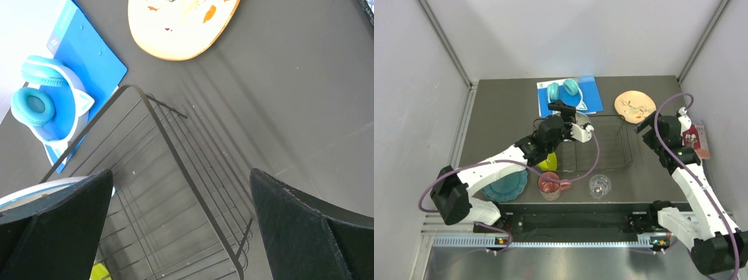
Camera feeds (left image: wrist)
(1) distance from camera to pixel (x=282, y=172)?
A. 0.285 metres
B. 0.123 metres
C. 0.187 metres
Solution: A.
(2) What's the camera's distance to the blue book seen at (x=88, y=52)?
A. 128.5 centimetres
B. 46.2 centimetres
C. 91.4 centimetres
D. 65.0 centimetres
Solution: B.
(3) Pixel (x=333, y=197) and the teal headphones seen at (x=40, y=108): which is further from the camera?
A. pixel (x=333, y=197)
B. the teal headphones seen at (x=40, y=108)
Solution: B.
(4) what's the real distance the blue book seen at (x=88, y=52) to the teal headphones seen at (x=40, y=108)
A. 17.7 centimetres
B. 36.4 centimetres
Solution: A.
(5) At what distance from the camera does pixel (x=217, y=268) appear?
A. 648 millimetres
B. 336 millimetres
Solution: B.
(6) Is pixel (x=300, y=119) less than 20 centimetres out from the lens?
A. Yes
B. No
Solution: B.
